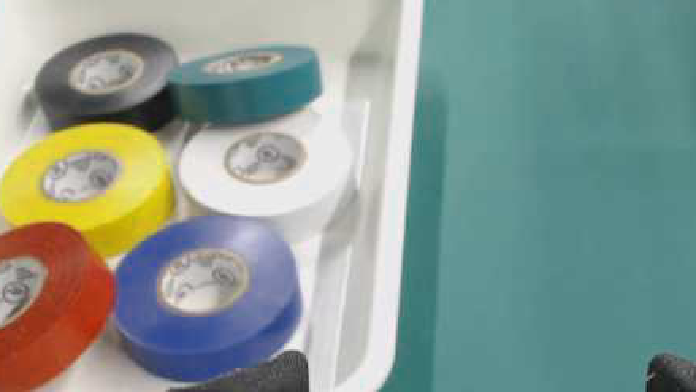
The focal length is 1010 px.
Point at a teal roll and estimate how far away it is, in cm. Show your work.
Pixel: (251, 84)
Opposite edges: (173, 98), (320, 73)
Apparent size = sqrt((320 - 173)**2 + (98 - 73)**2) = 149 px
Real size ~ 6.9 cm
Depth = focal length * real size / apparent size = 1010 * 6.9 / 149 = 46.8 cm
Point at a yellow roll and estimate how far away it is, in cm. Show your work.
Pixel: (92, 176)
Opposite edges: (17, 157), (170, 209)
Apparent size = sqrt((170 - 17)**2 + (209 - 157)**2) = 162 px
Real size ~ 7.7 cm
Depth = focal length * real size / apparent size = 1010 * 7.7 / 162 = 48.0 cm
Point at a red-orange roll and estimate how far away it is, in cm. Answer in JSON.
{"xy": [34, 294], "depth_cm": 40.0}
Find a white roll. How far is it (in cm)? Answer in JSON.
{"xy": [279, 172], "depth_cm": 46.0}
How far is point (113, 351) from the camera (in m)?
0.410
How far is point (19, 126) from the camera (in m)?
0.511
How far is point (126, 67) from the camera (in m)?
0.508
